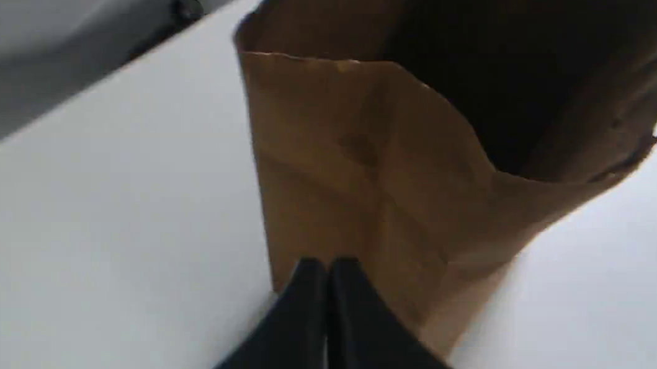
How far is the surface at <505, 40> from where the picture was taken? Use metres. Leave out the unit. 0.346
Which would the camera see as farther away: the surface at <81, 6> or the surface at <193, 278>? surface at <81, 6>
Figure out the depth difference between the surface at <165, 294> and the closer surface at <627, 11>
Use metres. Leave out the unit. 0.199
Depth check: which is nearer the camera, the surface at <339, 268> or the surface at <30, 235>? surface at <339, 268>
How far does the surface at <339, 268> sit from the surface at <165, 294>? Use metres. Leave out the unit. 0.399
Taking depth into account, what's the distance between the surface at <193, 278> and the surface at <505, 40>? Use metres. Leave out the unit. 0.315
